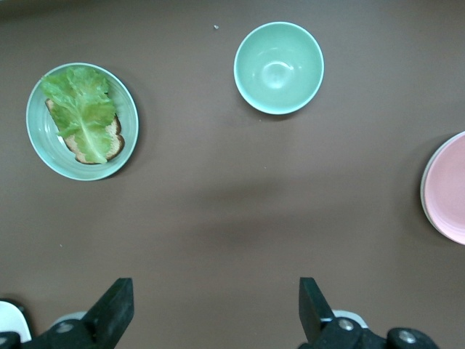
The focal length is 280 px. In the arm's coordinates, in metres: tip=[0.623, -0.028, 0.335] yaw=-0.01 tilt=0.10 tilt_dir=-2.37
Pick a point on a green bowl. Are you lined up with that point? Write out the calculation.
Green bowl: at (278, 62)
Going straight down, the gripper lands at: (242, 182)
Gap right in the picture ≈ 0.062 m
Gap up in the picture ≈ 0.201 m
Picture right, in the arm's axes = (cos(yaw), sin(yaw)) = (cos(-0.01), sin(-0.01)) = (1.000, -0.010)
Picture up, in the arm's axes = (-sin(yaw), cos(yaw)) = (0.010, 1.000)
Move = gap right × picture right + gap up × picture up = 0.062 × (1.000, -0.010) + 0.201 × (0.010, 1.000) = (0.064, 0.200) m
Target = tip + move = (0.623, -0.028) + (0.064, 0.200) = (0.687, 0.172) m
Distance to move = √(0.064² + 0.200²) = 0.210 m
Lined up (within 0.02 m)? 0.210 ≥ 0.02, so no
